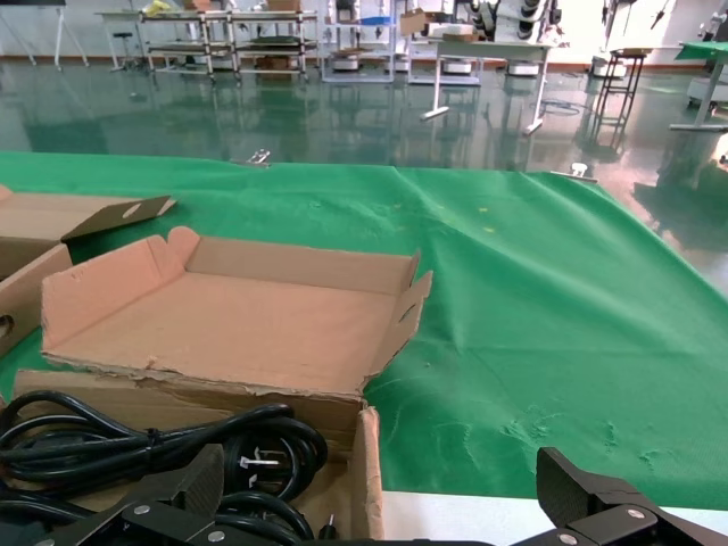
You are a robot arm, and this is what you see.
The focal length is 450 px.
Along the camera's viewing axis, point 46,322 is 31 centimetres out.
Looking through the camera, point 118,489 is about 25 centimetres away.
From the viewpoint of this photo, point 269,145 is 305 centimetres away.
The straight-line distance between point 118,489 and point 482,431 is 22 centimetres.
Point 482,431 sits 28 centimetres from the camera.
